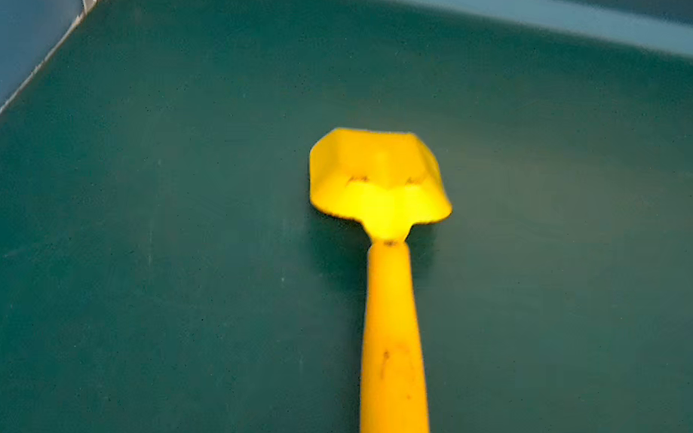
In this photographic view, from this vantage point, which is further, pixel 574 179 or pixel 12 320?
pixel 574 179

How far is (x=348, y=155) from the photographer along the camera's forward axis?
0.792ft

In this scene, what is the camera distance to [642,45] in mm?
381

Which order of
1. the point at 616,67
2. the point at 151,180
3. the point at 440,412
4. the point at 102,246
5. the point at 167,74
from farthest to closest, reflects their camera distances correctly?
the point at 616,67, the point at 167,74, the point at 151,180, the point at 102,246, the point at 440,412

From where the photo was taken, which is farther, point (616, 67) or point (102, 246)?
point (616, 67)

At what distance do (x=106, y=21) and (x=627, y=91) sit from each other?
328 millimetres

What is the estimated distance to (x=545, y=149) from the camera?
0.299m

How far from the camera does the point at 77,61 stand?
0.312 metres

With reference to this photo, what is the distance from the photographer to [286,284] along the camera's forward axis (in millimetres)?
221

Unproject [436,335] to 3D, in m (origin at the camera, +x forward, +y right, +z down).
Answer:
(0.211, 0.038, 0.048)

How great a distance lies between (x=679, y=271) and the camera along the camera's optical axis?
250mm

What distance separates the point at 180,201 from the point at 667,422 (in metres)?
0.229

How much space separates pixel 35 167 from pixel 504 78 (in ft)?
0.891

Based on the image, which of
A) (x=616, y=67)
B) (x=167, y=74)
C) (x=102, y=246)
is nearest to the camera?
(x=102, y=246)

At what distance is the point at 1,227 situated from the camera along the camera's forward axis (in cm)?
22.7

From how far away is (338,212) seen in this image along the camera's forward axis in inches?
8.87

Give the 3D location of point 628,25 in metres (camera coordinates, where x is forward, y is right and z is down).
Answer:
(0.376, 0.184, -0.112)

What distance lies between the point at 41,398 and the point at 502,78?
0.987 feet

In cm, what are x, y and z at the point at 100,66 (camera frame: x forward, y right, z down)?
(31.2, -14.5, -8.0)

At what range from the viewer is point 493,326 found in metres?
0.217

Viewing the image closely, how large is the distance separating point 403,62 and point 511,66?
0.070m

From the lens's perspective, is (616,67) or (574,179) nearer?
(574,179)

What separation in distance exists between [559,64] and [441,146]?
118 mm
